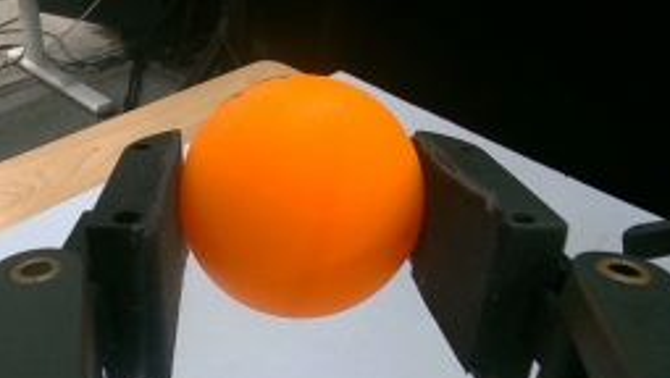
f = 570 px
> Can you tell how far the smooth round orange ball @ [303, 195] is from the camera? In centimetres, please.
That's 9.2 cm.
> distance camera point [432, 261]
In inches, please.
The camera is 4.0 in from point [432, 261].
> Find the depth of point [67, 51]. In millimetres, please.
The camera is 2043 mm from point [67, 51].
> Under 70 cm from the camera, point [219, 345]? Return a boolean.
true
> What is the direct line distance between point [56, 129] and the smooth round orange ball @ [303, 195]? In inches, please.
About 69.7 in apart.
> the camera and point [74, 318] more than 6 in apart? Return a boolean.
false
